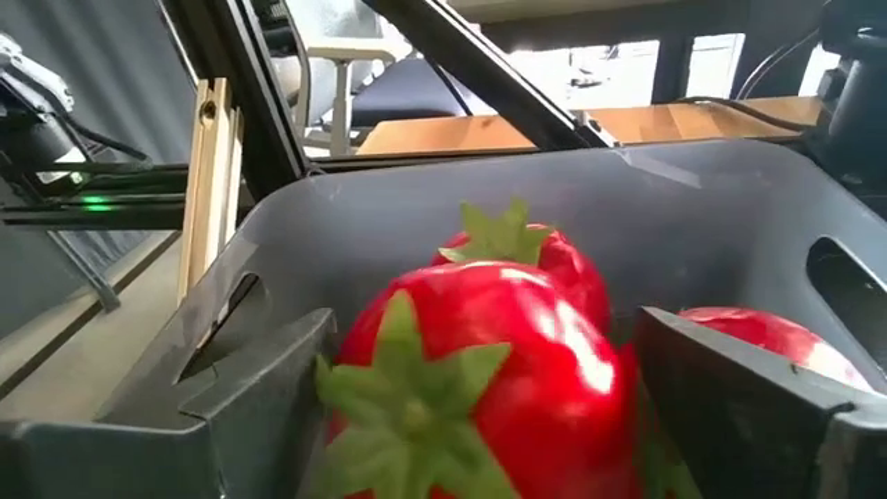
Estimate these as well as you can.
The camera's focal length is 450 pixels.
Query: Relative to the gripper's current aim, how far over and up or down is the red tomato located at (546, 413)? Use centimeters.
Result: right 0.7 centimetres, down 0.0 centimetres
